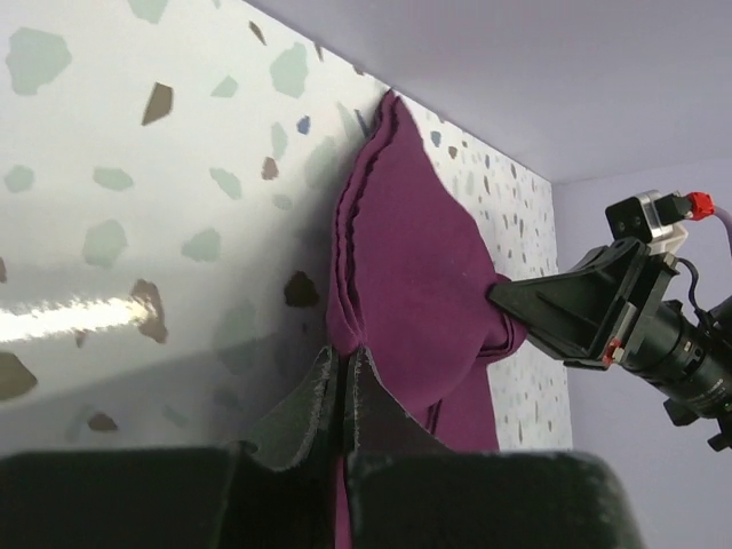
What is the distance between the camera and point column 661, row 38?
The depth is 25.4 centimetres.
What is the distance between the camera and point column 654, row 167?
The depth is 65.2 centimetres.
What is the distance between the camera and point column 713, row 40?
The depth is 26.4 centimetres.
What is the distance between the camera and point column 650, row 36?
The depth is 25.1 centimetres.
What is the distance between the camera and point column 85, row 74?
The depth is 12.8 centimetres.
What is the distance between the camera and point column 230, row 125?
The depth is 17.1 centimetres.
